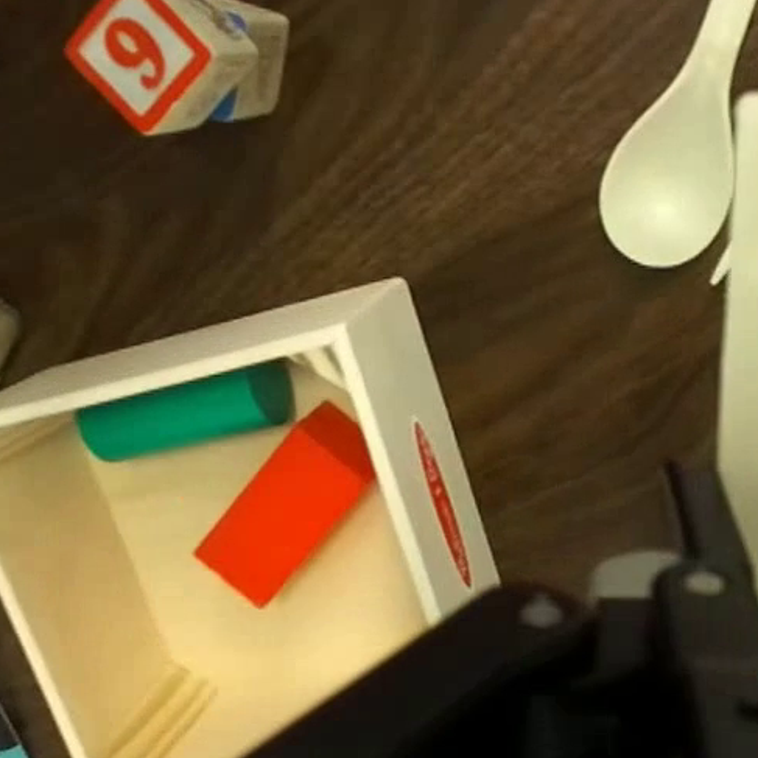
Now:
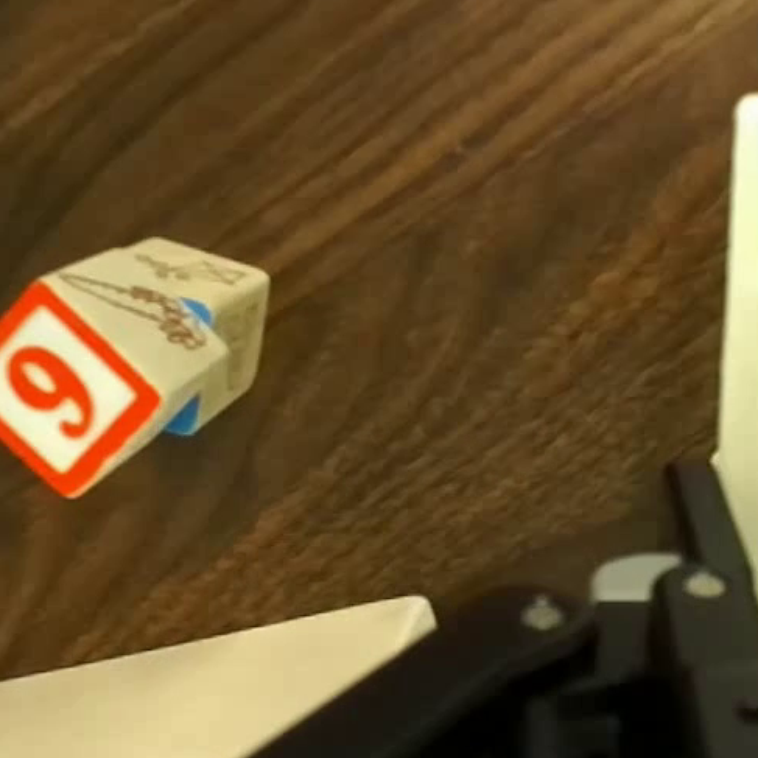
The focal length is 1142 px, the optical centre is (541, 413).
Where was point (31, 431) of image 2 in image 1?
[120, 84]
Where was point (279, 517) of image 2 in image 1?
[293, 217]
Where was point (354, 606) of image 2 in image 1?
[349, 289]
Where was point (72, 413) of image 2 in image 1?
[149, 69]
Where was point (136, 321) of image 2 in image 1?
[193, 11]
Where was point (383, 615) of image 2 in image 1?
[370, 293]
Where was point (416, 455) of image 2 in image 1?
[396, 162]
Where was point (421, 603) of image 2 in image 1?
[399, 282]
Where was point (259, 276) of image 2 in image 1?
[280, 17]
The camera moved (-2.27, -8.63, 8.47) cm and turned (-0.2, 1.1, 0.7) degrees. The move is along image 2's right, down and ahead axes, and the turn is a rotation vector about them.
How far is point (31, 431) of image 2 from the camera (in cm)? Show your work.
Same point in image 1: (120, 84)
Lens distortion: small
Without the rotation = (120, 84) rotated by (0.2, -1.1, -0.7) degrees = (90, 83)
Parallax in y = 83 - 431 = -348 px
Pixels from centre = 83 - 413 = -330 px
Depth = (focal length * move down - pixels from centre * move ahead) / parallax = (1142 * (-8.63) - (-330) * 8.47) / (-348) = (-9855.46 - (-2795.1)) / (-348) = -7060.36 / (-348) = 20.3 cm
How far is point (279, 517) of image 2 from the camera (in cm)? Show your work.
Same point in image 1: (293, 217)
Lens distortion: small
Without the rotation = (293, 217) rotated by (0.2, -1.1, -0.7) degrees = (267, 215)
Parallax in y = 215 - 517 = -302 px
Pixels from centre = 215 - 413 = -198 px
Depth = (focal length * move down - pixels from centre * move ahead) / parallax = (1142 * (-8.63) - (-198) * 8.47) / (-302) = (-9855.46 - (-1677.06)) / (-302) = -8178.4 / (-302) = 27.1 cm
